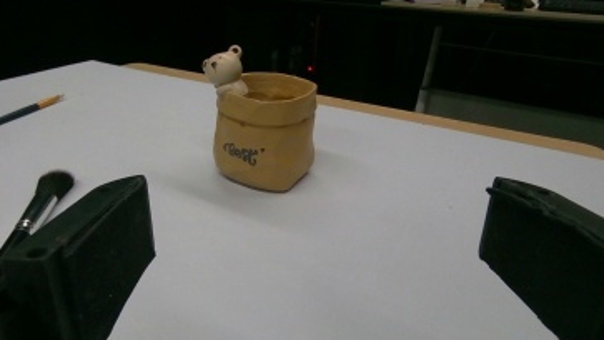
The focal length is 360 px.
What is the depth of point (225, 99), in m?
0.271
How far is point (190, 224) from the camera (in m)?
0.258
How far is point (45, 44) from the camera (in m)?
1.177
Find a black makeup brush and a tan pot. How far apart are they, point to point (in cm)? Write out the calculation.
Black makeup brush: pixel (35, 209), depth ~ 25.2 cm
Tan pot: pixel (265, 134), depth ~ 26.7 cm
Offset across the image ~ 17.0 cm
Depth offset = 26.7 - 25.2 = 1.5 cm
Distance = sqrt(offset across the image**2 + depth offset**2) = sqrt(17.0**2 + 1.5**2) = 17.1 cm
